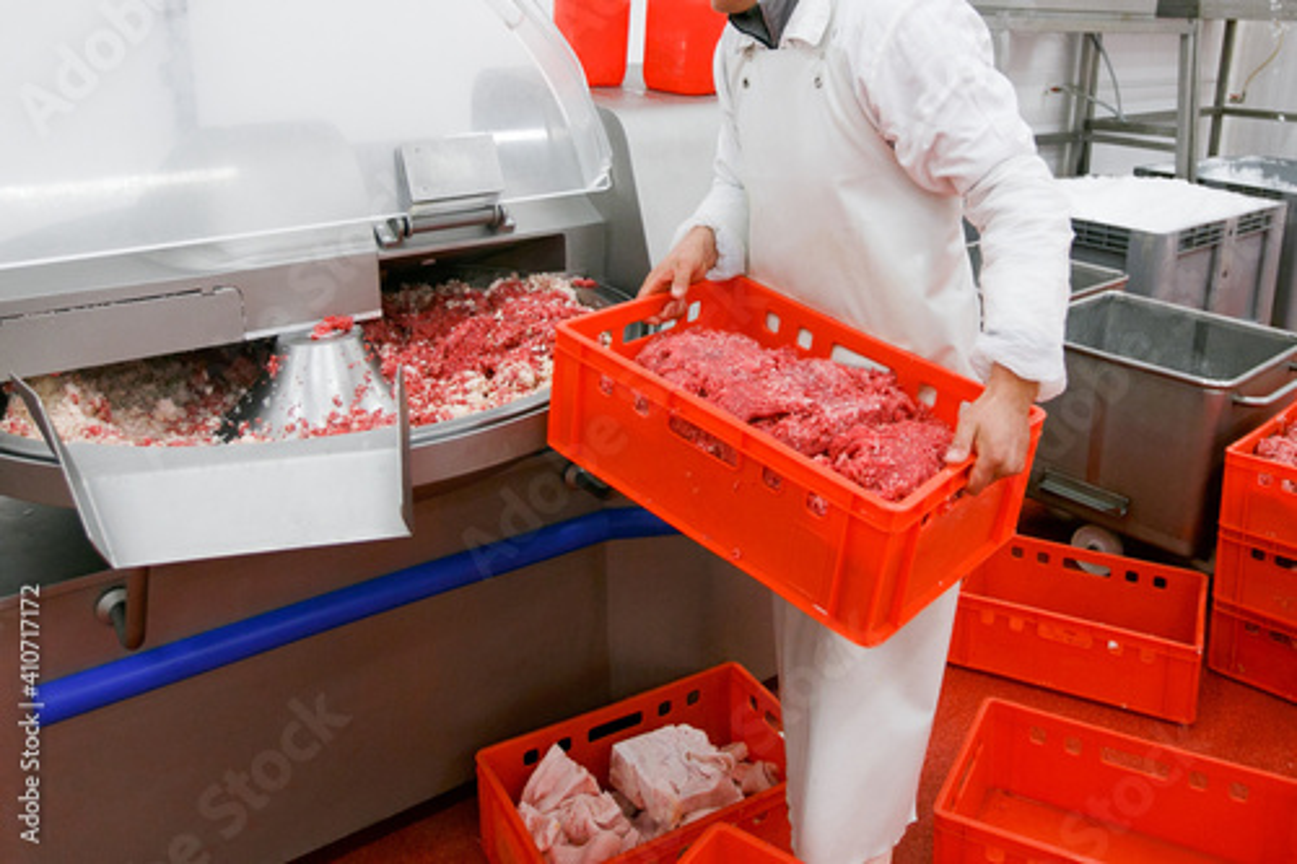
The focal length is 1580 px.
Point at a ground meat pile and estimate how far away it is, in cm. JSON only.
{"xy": [810, 406], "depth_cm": 214.2}
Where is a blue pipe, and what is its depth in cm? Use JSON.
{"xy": [330, 611], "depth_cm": 248.3}
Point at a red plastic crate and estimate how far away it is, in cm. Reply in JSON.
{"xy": [774, 481], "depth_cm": 205.3}
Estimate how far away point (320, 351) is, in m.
2.373
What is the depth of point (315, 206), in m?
2.370
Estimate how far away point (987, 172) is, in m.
2.149
